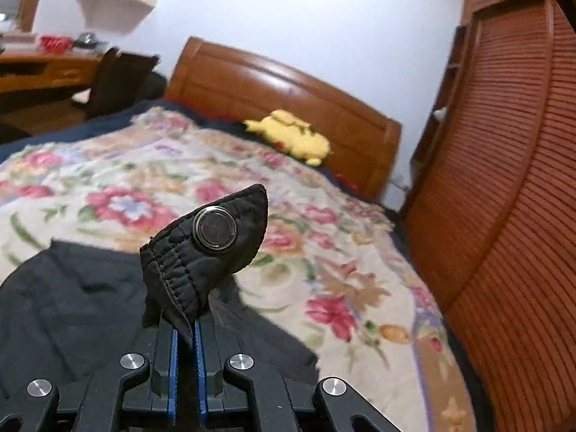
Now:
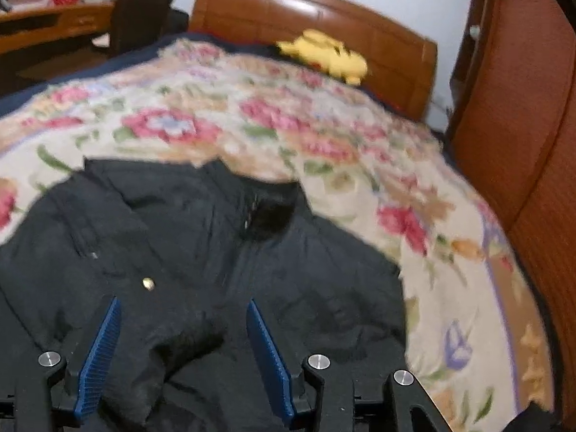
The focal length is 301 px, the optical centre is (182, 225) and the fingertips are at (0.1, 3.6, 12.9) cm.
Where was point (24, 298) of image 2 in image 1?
out of view
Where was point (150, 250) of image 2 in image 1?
[101, 332]
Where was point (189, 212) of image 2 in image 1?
[134, 302]
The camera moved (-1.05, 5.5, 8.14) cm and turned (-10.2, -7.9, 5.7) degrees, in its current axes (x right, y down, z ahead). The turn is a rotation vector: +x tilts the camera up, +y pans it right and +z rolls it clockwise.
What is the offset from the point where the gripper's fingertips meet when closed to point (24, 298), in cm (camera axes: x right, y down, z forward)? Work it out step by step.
In image 1: out of view, so can't triangulate
Depth by eye ≈ 26.4 cm
Right of the camera ≈ -15.7 cm
Down from the camera ≈ 7.3 cm
From the fingertips = (right, down, depth) - fingertips = (-15.7, 7.3, 26.4) - (0.1, 3.6, 12.9) = (-15.8, 3.7, 13.5) cm
Between the fingers? no
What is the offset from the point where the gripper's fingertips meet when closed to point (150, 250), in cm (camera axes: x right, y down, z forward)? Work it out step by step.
In image 1: (101, 332)
Lens distortion: too large to triangulate
Depth by eye ≈ 32.5 cm
Right of the camera = (x - centre x) × depth / focal length = (150 - 182) × 32.5 / 301 = -3.5 cm
Down from the camera = (y - centre y) × depth / focal length = (250 - 225) × 32.5 / 301 = 2.7 cm
From the fingertips = (right, down, depth) - fingertips = (-3.5, 2.7, 32.5) - (0.1, 3.6, 12.9) = (-3.6, -0.9, 19.6) cm
Between the fingers? no
